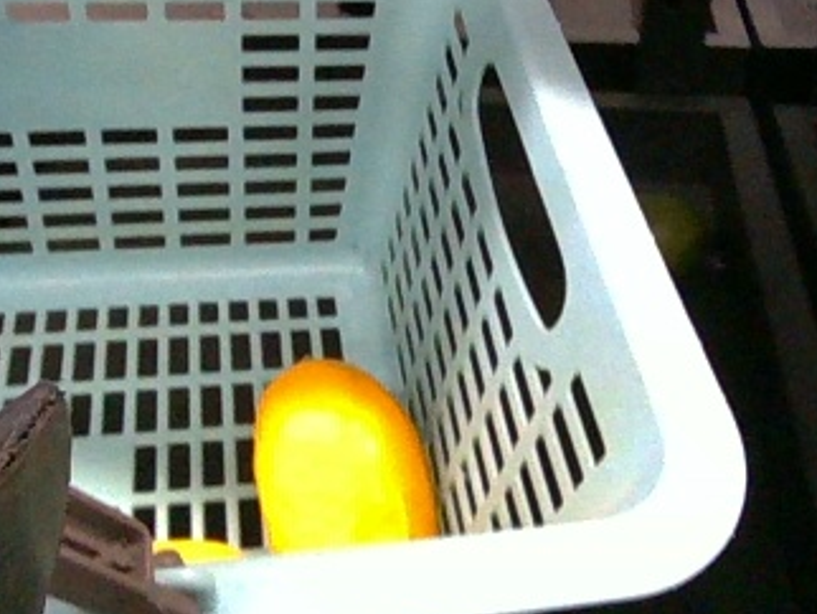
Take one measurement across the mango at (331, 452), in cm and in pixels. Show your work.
True size ≈ 6.2 cm
Endpoints: (255, 462), (421, 442)
Apparent size = √((421 - 255)² + (462 - 442)²) = 167 px
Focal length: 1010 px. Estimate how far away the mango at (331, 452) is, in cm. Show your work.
Distance = focal length × true size / apparent size = 1010 × 6.2 / 167 = 37.5 cm
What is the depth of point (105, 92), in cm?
41.7
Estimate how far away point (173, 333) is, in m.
0.46
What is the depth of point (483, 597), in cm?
18.8
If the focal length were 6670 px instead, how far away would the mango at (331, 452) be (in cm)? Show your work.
Distance = focal length × true size / apparent size = 6670 × 6.2 / 167 = 247.6 cm
